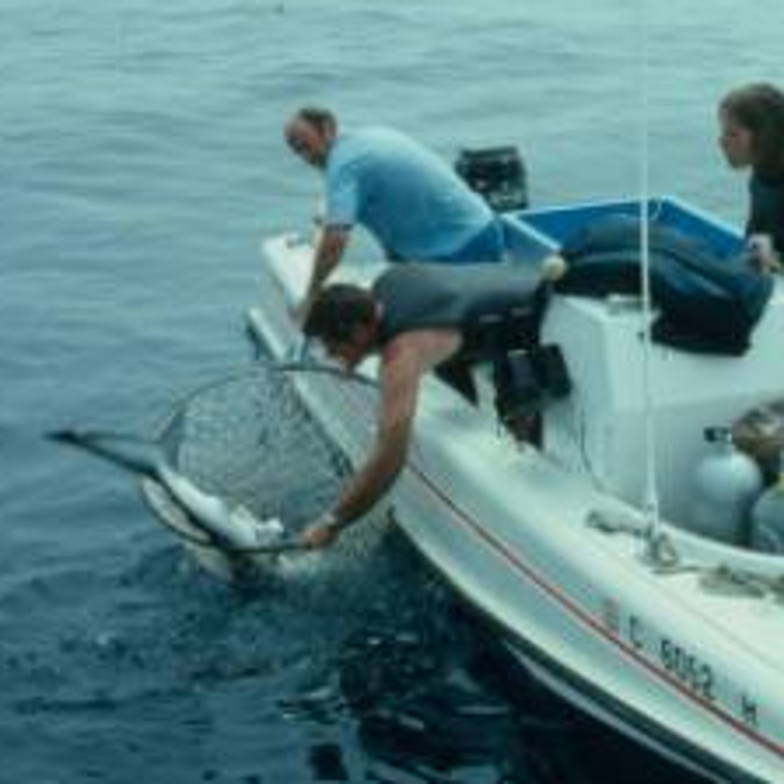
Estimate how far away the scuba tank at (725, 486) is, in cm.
554.3
